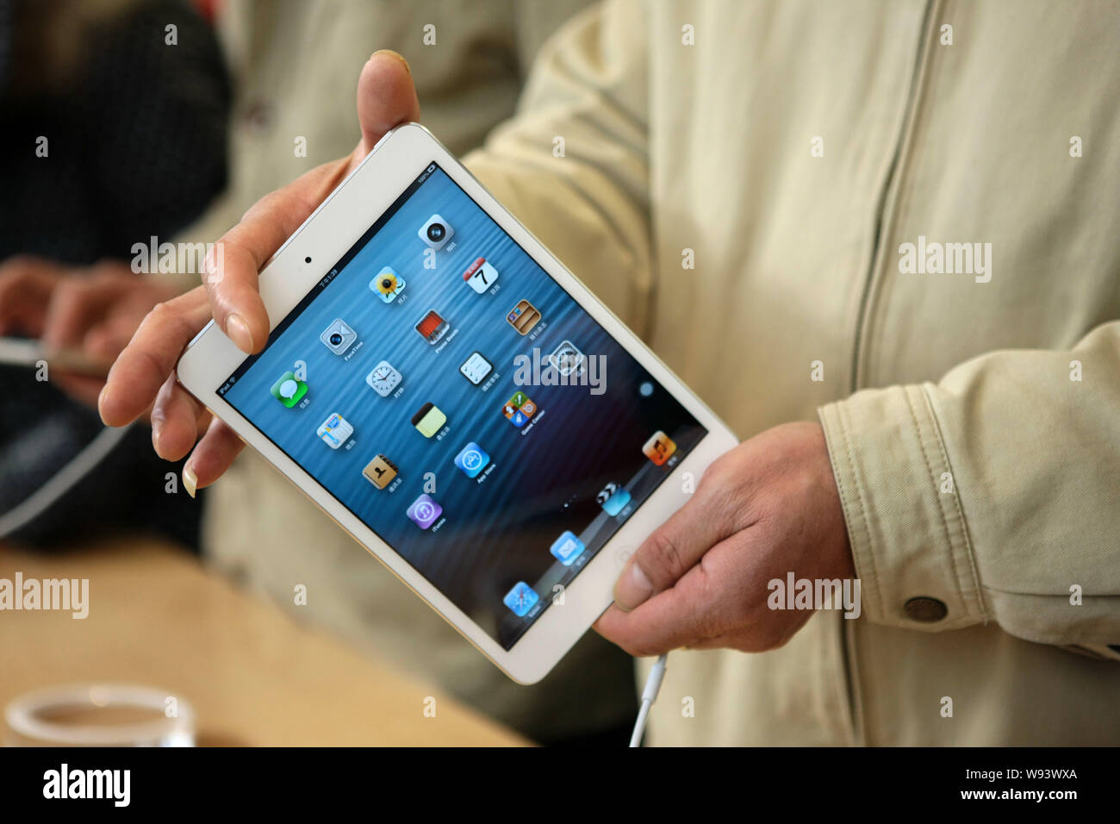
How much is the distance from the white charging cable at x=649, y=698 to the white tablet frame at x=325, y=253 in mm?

around 240 millimetres

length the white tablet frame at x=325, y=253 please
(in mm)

around 203 millimetres

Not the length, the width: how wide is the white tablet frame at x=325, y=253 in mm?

around 143 millimetres

